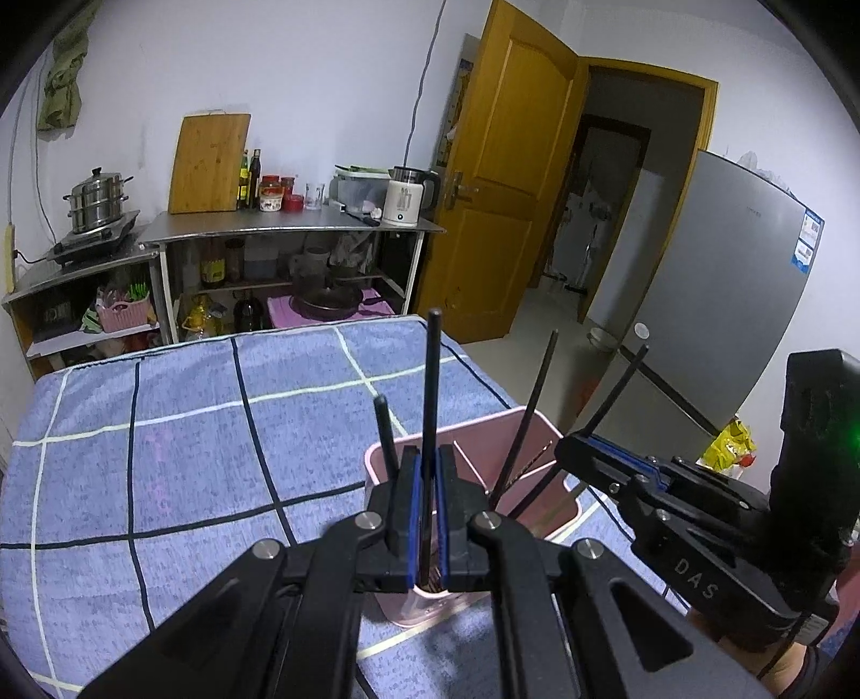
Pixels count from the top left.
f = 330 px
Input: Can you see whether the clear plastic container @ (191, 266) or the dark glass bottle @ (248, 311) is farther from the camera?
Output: The dark glass bottle is deeper.
